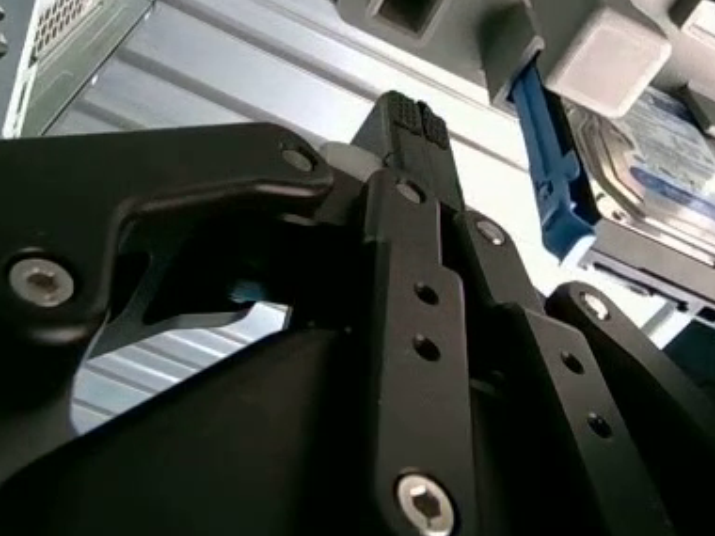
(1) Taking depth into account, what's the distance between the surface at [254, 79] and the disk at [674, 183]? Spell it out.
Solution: Two hundred ten millimetres
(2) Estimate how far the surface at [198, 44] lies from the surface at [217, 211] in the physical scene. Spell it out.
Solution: Two hundred ninety-three millimetres
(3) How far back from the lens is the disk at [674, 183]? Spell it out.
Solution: Two hundred seventy-three millimetres
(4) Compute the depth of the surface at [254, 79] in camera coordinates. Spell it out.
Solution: Three hundred seventy-seven millimetres
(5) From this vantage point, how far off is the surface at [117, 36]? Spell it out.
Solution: Three hundred seven millimetres
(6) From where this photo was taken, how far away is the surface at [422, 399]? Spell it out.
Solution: Seventy-eight millimetres
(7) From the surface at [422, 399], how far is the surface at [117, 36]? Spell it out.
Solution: Two hundred seventy-seven millimetres
